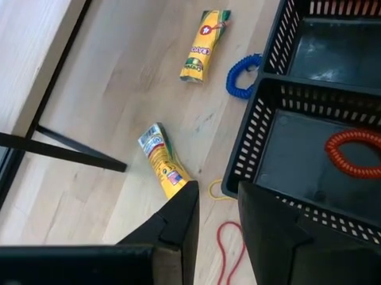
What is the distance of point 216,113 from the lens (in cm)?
29.9

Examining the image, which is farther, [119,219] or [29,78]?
[119,219]

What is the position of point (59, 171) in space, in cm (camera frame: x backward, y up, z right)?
(-38.1, -4.3, -19.5)

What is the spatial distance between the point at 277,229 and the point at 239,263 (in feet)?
0.687

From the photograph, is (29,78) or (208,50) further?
(208,50)

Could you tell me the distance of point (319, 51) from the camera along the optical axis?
26.5 cm

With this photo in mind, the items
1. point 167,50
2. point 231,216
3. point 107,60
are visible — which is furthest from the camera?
point 107,60

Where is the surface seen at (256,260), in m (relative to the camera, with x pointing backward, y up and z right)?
(-0.084, -0.039, 0.022)

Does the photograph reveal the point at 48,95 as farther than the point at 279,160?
Yes

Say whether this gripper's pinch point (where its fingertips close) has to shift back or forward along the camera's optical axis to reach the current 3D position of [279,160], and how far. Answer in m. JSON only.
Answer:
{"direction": "forward", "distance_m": 0.146}

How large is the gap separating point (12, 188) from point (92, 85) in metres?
0.214

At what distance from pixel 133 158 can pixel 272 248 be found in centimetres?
27.9

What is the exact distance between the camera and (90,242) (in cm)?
32.9

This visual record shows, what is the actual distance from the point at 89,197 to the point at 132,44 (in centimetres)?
22.8

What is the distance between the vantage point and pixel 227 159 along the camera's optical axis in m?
0.281

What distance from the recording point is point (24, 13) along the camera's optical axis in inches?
9.30

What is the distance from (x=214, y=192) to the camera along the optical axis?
0.278 meters

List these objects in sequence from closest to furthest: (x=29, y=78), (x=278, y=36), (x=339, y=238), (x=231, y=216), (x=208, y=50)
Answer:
(x=339, y=238) → (x=29, y=78) → (x=278, y=36) → (x=231, y=216) → (x=208, y=50)

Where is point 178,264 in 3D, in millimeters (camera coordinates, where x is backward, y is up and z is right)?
(-56, -27, -3)

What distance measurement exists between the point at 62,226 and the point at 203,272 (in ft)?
0.696

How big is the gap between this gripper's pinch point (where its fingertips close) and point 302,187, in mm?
164

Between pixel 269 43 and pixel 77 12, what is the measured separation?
0.555 ft

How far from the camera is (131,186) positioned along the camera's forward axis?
0.324 metres

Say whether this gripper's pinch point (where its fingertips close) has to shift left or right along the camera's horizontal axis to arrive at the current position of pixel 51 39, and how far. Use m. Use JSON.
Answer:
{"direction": "left", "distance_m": 0.124}

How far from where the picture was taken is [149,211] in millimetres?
305

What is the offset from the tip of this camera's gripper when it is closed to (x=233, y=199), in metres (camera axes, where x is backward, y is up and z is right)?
(-0.159, -0.040, 0.033)

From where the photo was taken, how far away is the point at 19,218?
1.286 ft
